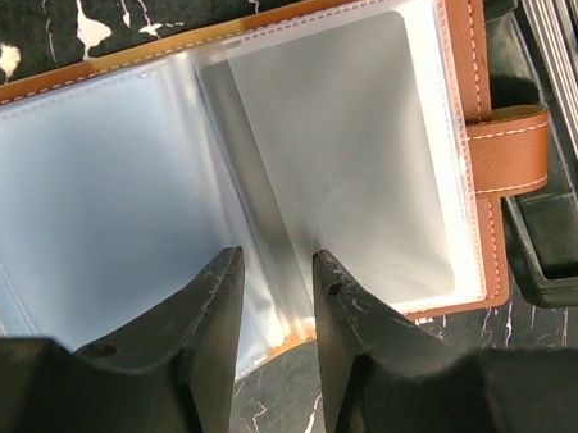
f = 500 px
[INFO] pixel 260,329 compared to pixel 130,294, nearer: pixel 130,294
[INFO] pixel 121,190 depth (from camera) (metres): 0.130
[INFO] distance between pixel 378,123 and pixel 121,190 (metres): 0.070
